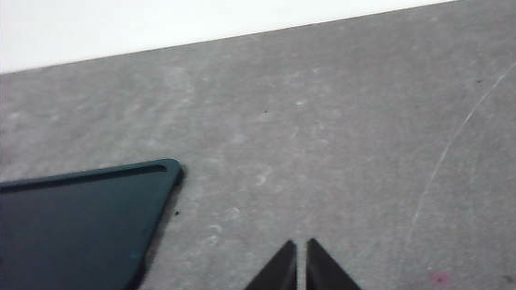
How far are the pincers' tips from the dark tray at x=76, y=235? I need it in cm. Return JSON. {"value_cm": 27.4}
